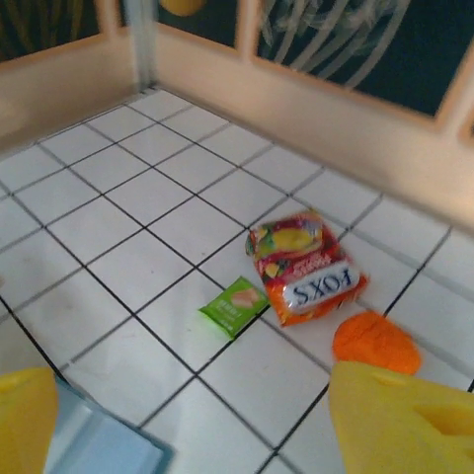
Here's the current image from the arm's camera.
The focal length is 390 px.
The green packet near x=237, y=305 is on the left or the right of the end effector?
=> Right, judging by the image.
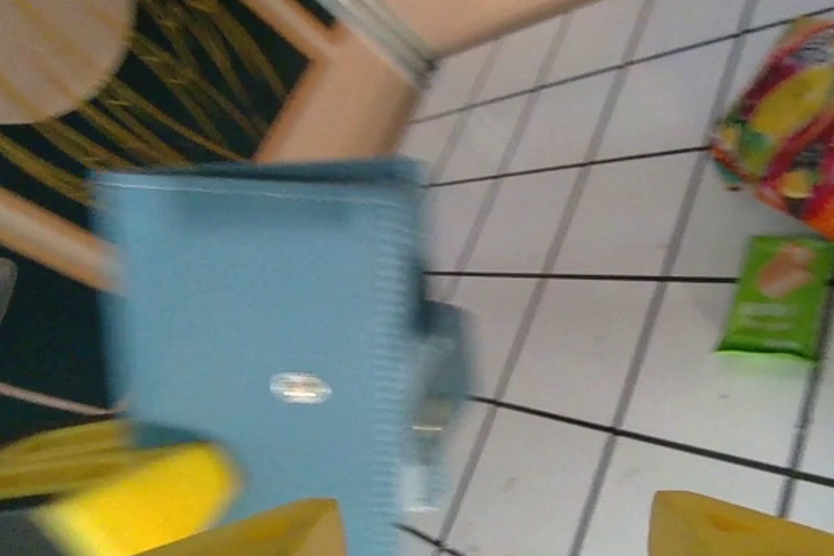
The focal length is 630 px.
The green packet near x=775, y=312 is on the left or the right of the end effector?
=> Right, judging by the image.
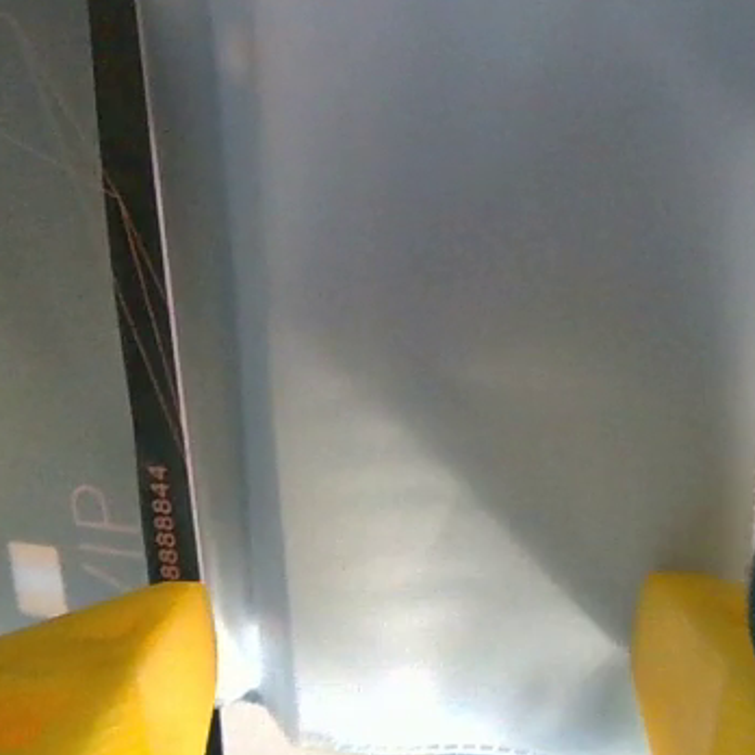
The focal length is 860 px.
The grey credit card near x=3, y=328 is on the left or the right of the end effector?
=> Left, judging by the image.
